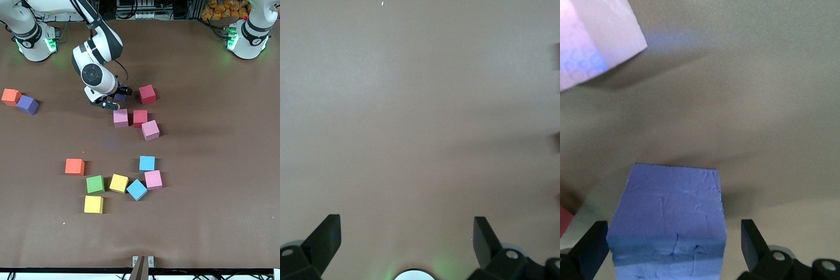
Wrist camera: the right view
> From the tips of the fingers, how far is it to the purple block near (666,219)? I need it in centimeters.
5.2 cm.
